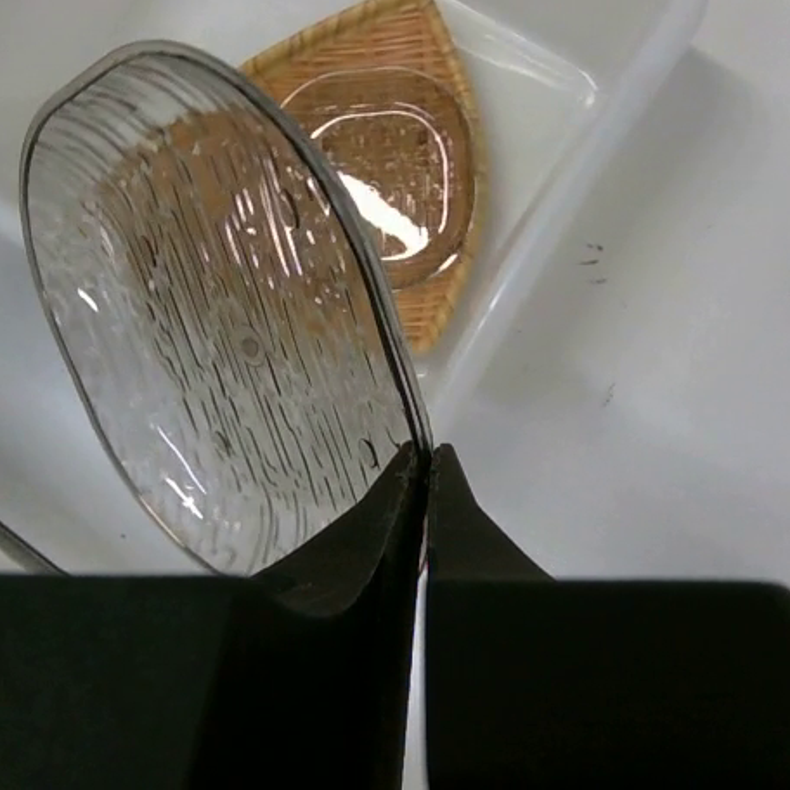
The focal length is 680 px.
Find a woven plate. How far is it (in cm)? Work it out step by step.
Position in the image: (373, 80)
Endpoints: (328, 20), (474, 258)
Span in the image = sqrt((474 - 328)^2 + (258 - 20)^2) = 279 px
Actual span ≈ 17.7 cm
Distance from the camera = focal length * actual span / span in the image = 680 * 17.7 / 279 = 43.1 cm
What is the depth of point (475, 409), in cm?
46.3
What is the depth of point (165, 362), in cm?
19.1
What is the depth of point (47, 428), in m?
0.497
